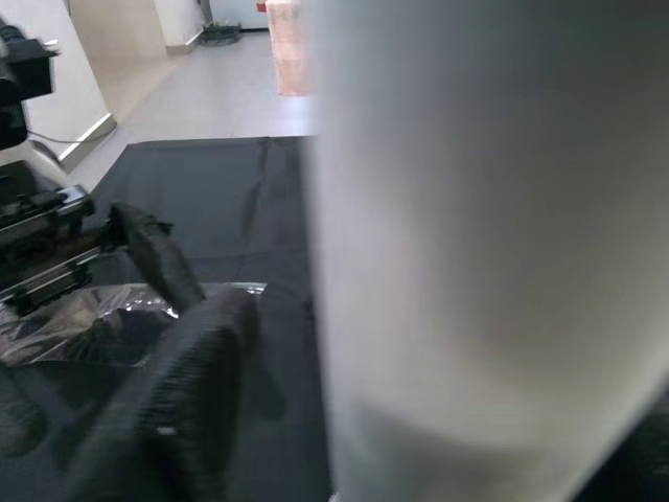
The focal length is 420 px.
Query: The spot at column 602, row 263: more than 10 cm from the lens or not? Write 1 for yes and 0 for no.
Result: 0
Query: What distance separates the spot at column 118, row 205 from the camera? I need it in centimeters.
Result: 21 cm
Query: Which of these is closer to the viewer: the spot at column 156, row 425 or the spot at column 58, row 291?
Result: the spot at column 156, row 425
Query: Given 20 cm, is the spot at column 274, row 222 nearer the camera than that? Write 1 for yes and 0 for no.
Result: 0
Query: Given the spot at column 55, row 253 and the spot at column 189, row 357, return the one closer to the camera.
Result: the spot at column 189, row 357
